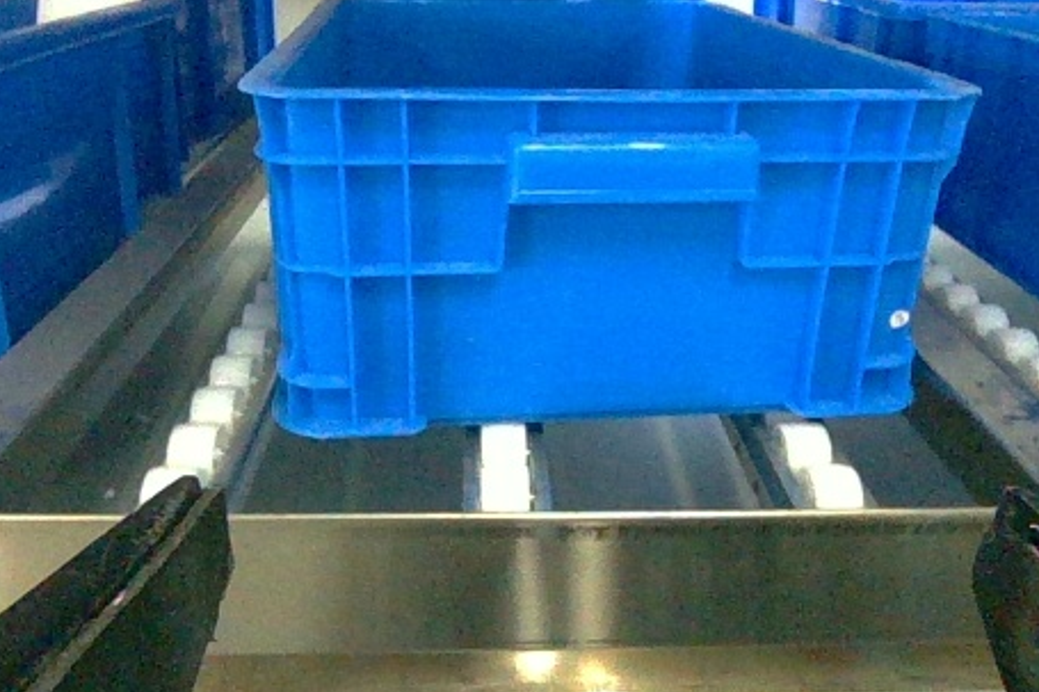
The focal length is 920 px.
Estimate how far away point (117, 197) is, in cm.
63.1
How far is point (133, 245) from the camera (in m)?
0.618
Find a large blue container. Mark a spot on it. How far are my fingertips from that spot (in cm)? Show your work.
Where the fingertips would meet: at (610, 483), depth: about 10.0 cm
Large blue container: at (551, 206), depth: about 39.1 cm
Ahead = object depth - fingertip depth = 39.1 - 10.0 = 29.1 cm
Right of the fingertips: about 0.0 cm
Down from the fingertips: about -5.2 cm
Distance = sqrt(ahead^2 + right^2 + down^2) = sqrt(29.1^2 + 0.0^2 + (-5.2)^2) = 29.6 cm
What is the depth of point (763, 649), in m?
0.378
